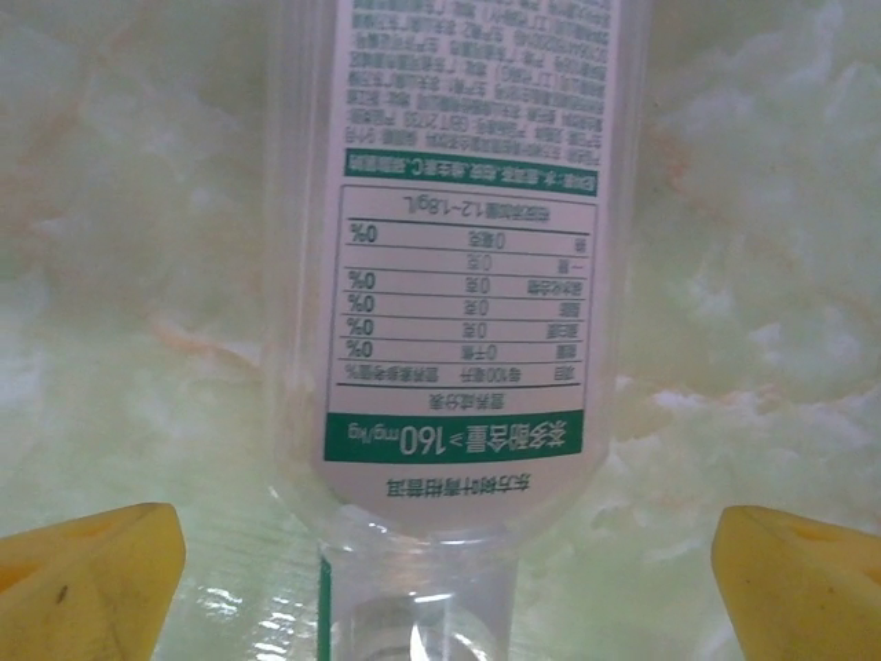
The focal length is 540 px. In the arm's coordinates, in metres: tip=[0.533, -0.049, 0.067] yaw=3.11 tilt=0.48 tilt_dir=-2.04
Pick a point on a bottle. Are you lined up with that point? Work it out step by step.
Bottle: pixel (463, 276)
Spot straight below the gripper: (446, 499)
Error right in the image ≈ -0.002 m
Error up in the image ≈ 0.039 m
Image right, in the arm's axes = (cos(yaw), sin(yaw)) = (cos(3.11), sin(3.11)) = (-1.000, 0.032)
Image up, in the arm's axes = (-sin(yaw), cos(yaw)) = (-0.032, -1.000)
Move = error right * image right + error up * image up = -0.002 * (-1.000, 0.032) + 0.039 * (-0.032, -1.000) = (0.001, -0.039) m
Goal = tip + move = (0.533, -0.049) + (0.001, -0.039) = (0.534, -0.088) m
Length of the move = sqrt(0.001^2 + (-0.039)^2) = 0.039 m
Lined up (within 0.02 m)? 0.039 >= 0.02, so no
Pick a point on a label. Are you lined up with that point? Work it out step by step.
Label: pixel (468, 207)
Spot straight below the gripper: (446, 499)
Error right in the image ≈ -0.002 m
Error up in the image ≈ 0.048 m
Image right, in the arm's axes = (cos(yaw), sin(yaw)) = (cos(3.11), sin(3.11)) = (-1.000, 0.032)
Image up, in the arm's axes = (-sin(yaw), cos(yaw)) = (-0.032, -1.000)
Move = error right * image right + error up * image up = -0.002 * (-1.000, 0.032) + 0.048 * (-0.032, -1.000) = (0.000, -0.048) m
Goal = tip + move = (0.533, -0.049) + (0.000, -0.048) = (0.533, -0.097) m
Length of the move = sqrt(0.000^2 + (-0.048)^2) = 0.048 m
Lined up (within 0.02 m)? 0.048 >= 0.02, so no
